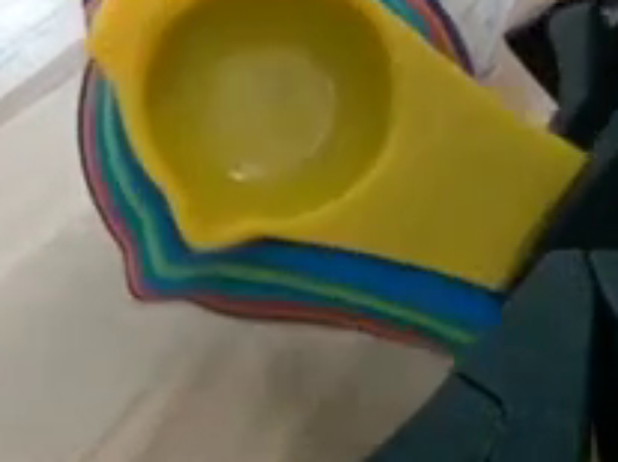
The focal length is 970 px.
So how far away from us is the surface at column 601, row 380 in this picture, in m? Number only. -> 0.084
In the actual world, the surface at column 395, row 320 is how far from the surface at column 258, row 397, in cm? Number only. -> 7.2
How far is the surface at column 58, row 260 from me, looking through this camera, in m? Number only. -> 0.286
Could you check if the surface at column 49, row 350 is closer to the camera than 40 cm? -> Yes
